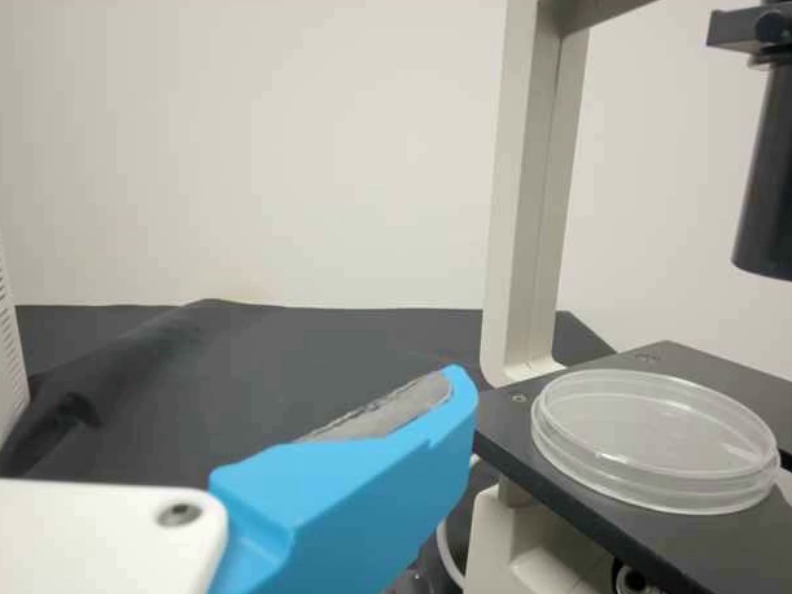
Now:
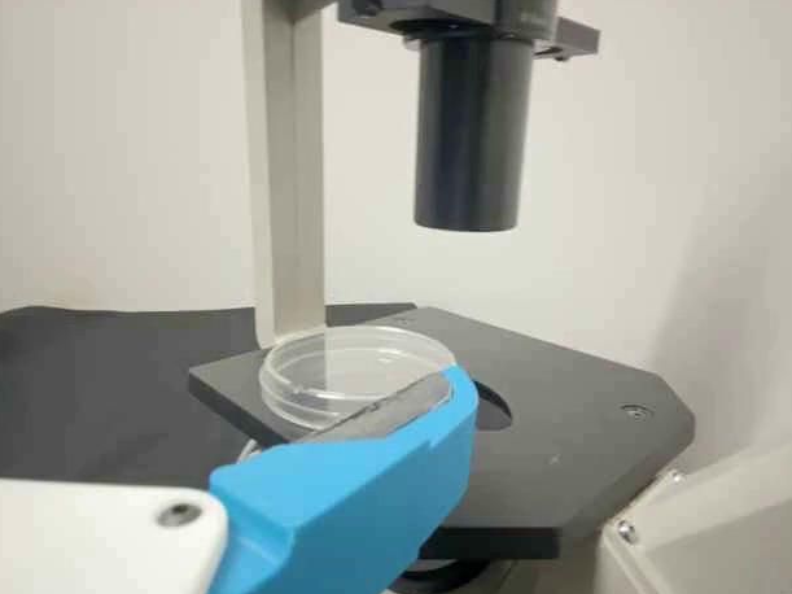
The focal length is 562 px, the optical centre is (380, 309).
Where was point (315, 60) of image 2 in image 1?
[579, 73]
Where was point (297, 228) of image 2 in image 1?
[537, 254]
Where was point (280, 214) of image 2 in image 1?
[522, 239]
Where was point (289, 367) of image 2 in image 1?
[563, 419]
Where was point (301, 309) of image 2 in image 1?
[530, 340]
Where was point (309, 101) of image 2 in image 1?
[566, 118]
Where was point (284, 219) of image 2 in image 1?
[525, 245]
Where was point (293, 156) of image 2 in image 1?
[543, 177]
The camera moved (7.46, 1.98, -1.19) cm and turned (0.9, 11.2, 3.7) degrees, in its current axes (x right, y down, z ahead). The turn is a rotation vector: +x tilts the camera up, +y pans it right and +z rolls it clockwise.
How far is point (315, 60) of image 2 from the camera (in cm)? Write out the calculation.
Same point in image 1: (579, 73)
Lens distortion: small
Corrected for the turn = (579, 73) rotated by (-0.9, -11.2, -3.7) degrees = (447, 85)
Disparity in x = 447 - 315 = 132 px
Pixels from centre = 447 - 380 = 67 px
Depth = (focal length × move right - pixels from centre × move ahead) / disparity = (562 × 7.46 - 67 × (-1.19)) / 132 = (4192.52 - (-79.73)) / 132 = 4272.25 / 132 = 32.4 cm
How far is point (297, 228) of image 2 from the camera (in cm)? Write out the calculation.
Same point in image 1: (537, 254)
Lens distortion: small
Corrected for the turn = (537, 254) rotated by (-0.9, -11.2, -3.7) degrees = (420, 258)
Disparity in x = 420 - 297 = 123 px
Pixels from centre = 420 - 380 = 40 px
Depth = (focal length × move right - pixels from centre × move ahead) / disparity = (562 × 7.46 - 40 × (-1.19)) / 123 = (4192.52 - (-47.6)) / 123 = 4240.12 / 123 = 34.5 cm
